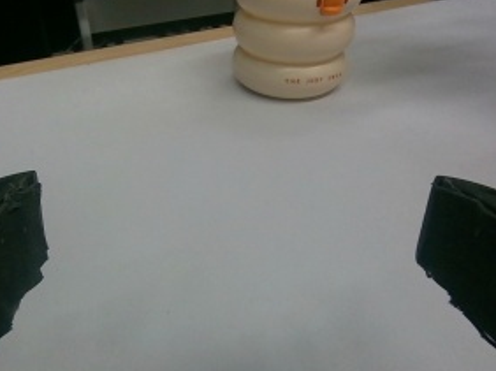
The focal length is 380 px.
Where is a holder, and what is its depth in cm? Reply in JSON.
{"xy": [292, 43], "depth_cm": 29.8}
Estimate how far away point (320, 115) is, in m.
0.311
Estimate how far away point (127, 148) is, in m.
0.281
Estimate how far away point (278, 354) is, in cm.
15.8
